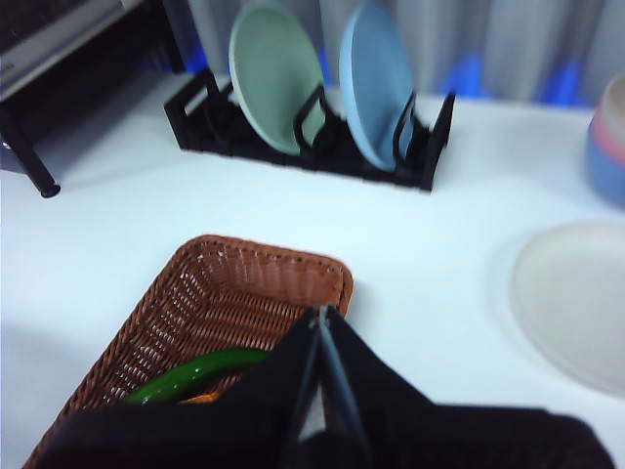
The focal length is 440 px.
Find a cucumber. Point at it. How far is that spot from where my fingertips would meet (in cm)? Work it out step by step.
Where the fingertips would meet: pixel (323, 339), depth ≈ 12.3 cm
Cucumber: pixel (195, 374), depth ≈ 39.0 cm
Forward = object depth − fingertip depth = 39.0 − 12.3 = 26.7 cm
Right of the fingertips ≈ -11.1 cm
Down from the fingertips ≈ 9.5 cm
Total distance = √(forward² + right² + down²) = √(26.7² + (-11.1)² + 9.5²) = 30.4 cm
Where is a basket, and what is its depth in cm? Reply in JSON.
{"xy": [234, 303], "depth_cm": 47.7}
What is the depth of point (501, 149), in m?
0.650
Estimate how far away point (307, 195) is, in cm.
61.3
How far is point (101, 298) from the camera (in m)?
0.509
